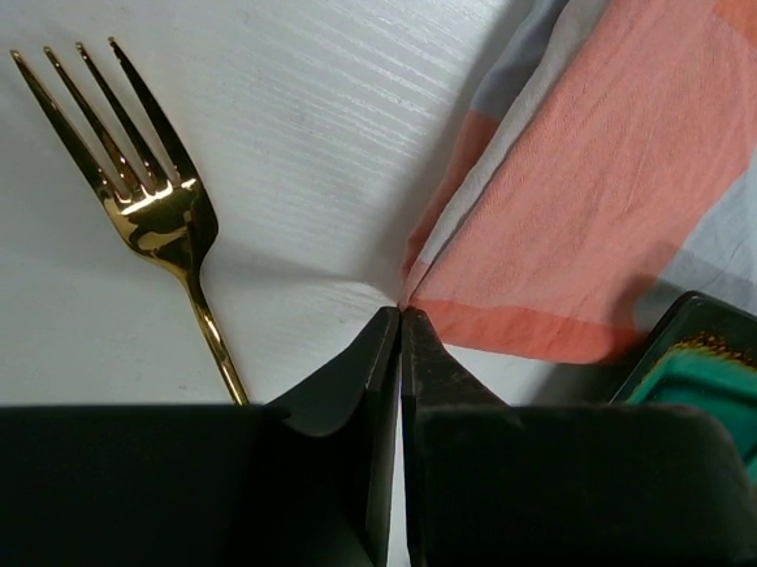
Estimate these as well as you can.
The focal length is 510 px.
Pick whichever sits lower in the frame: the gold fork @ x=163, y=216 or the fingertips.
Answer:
The fingertips.
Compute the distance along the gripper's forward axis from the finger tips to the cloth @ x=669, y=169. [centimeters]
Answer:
4.4 cm.
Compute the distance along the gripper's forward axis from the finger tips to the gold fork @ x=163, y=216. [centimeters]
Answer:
0.7 cm.
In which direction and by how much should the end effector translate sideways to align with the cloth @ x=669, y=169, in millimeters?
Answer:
Right 86 mm.
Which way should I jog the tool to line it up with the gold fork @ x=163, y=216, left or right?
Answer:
Left.
